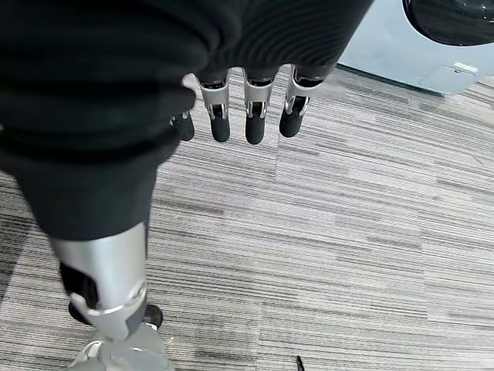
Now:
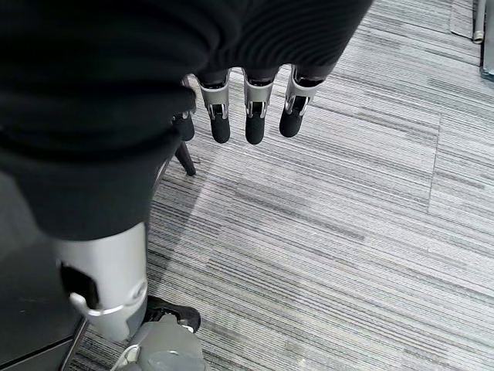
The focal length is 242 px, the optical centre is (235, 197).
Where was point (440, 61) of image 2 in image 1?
hidden
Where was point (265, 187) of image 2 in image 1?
hidden
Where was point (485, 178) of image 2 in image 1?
[318, 146]
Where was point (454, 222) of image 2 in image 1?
[295, 186]
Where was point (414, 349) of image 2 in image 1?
[271, 301]
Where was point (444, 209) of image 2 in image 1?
[287, 176]
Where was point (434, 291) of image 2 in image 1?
[283, 247]
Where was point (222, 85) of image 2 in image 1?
on the gripper
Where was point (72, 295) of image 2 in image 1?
on the gripper
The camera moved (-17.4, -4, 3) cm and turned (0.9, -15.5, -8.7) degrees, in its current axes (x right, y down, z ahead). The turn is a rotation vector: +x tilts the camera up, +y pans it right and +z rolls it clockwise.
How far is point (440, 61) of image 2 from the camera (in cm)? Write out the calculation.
Match in image 1: hidden, so can't triangulate
Depth ≈ 70.5 cm
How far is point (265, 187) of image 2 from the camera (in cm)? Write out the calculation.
Match in image 1: hidden, so can't triangulate
Depth ≈ 60.1 cm
